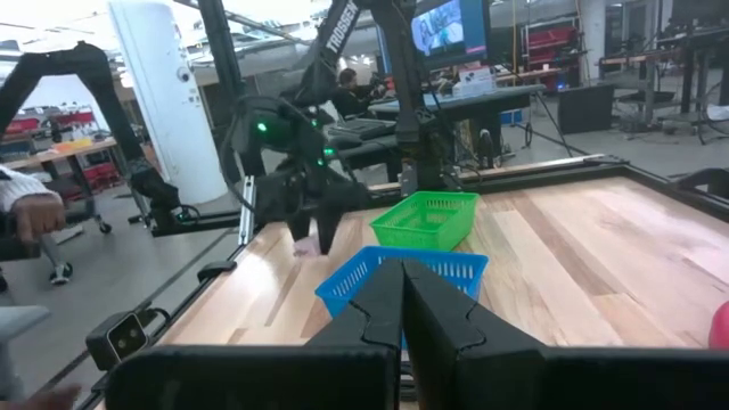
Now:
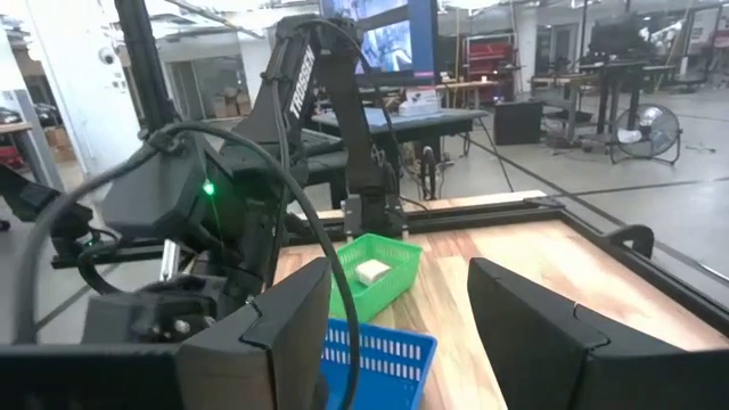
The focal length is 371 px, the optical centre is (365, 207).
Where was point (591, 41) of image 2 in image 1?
[672, 14]
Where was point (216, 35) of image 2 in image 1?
[276, 49]
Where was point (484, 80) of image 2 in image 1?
[546, 68]
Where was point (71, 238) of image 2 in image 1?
[166, 210]
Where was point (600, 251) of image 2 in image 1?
[670, 199]
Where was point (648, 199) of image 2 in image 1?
out of view
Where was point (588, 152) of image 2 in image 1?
[670, 134]
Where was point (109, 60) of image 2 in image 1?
[186, 78]
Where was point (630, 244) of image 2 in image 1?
[704, 188]
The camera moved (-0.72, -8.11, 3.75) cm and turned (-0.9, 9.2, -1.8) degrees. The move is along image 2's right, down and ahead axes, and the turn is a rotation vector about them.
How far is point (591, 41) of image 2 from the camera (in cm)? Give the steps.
In image 1: (672, 14)
Lens distortion: small
With the camera's turn undone = (672, 14) rotated by (0.9, -9.2, 1.8) degrees = (590, 36)
Shift in y = 36 − 41 = -5 px, too small to triangulate
Depth by eye ≈ 364.6 cm
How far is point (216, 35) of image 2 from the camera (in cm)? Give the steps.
In image 1: (276, 49)
Lens distortion: small
With the camera's turn undone = (276, 49) rotated by (0.9, -9.2, 1.8) degrees = (215, 30)
Shift in y = 30 − 35 = -5 px, too small to triangulate
Depth by eye ≈ 357.8 cm
